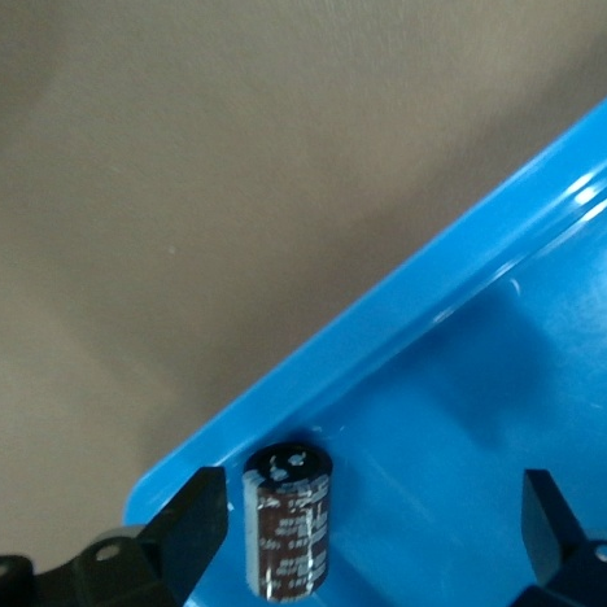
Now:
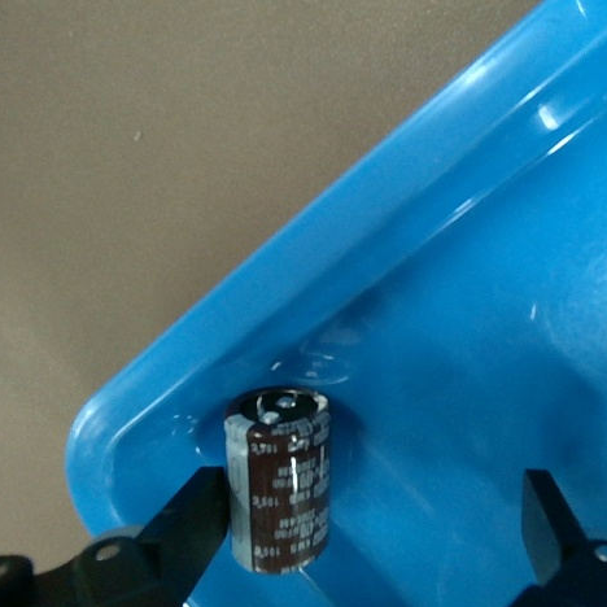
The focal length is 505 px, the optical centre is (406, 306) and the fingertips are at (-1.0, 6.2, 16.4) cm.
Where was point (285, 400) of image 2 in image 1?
[296, 458]
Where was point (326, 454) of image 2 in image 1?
[323, 508]
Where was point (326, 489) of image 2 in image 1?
[323, 535]
